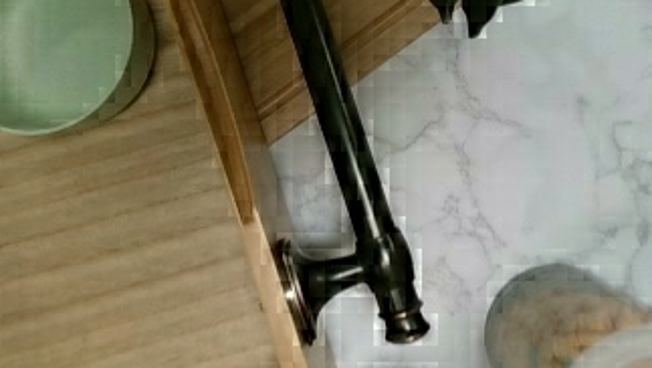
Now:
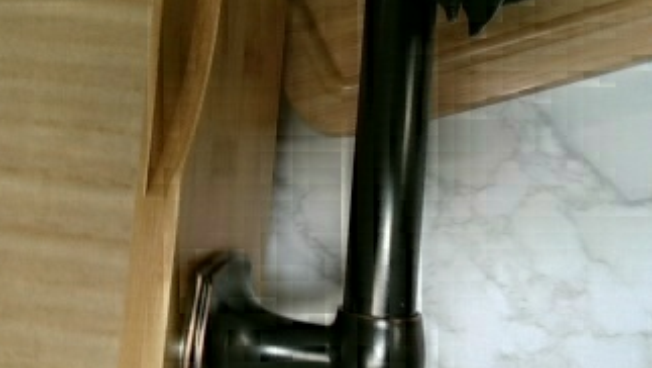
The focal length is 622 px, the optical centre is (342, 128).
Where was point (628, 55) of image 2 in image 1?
[368, 65]
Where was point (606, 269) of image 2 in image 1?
[404, 192]
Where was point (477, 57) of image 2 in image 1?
[282, 100]
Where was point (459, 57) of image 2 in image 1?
[272, 104]
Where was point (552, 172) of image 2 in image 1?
hidden
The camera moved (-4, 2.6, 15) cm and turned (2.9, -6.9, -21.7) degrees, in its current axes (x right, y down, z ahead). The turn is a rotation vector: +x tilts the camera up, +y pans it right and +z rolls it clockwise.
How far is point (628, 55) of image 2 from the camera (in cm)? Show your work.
In image 1: (368, 65)
Lens distortion: small
With the camera's turn undone = (368, 65) rotated by (-2.9, 6.9, 21.7) degrees = (458, 124)
Shift in x = 458 - 628 = -170 px
Pixels from centre = 458 - 342 = 116 px
Depth = (focal length * move right - pixels from centre * move ahead) / shift = (622 * (-4) - 116 * 15) / (-170) = (-2488 - 1740) / (-170) = -4228 / (-170) = 24.9 cm
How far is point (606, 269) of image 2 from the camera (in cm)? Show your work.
In image 1: (404, 192)
Lens distortion: small
With the camera's turn undone = (404, 192) rotated by (-2.9, 6.9, 21.7) degrees = (445, 258)
Shift in x = 445 - 606 = -161 px
Pixels from centre = 445 - 342 = 103 px
Depth = (focal length * move right - pixels from centre * move ahead) / shift = (622 * (-4) - 103 * 15) / (-161) = (-2488 - 1545) / (-161) = -4033 / (-161) = 25.0 cm
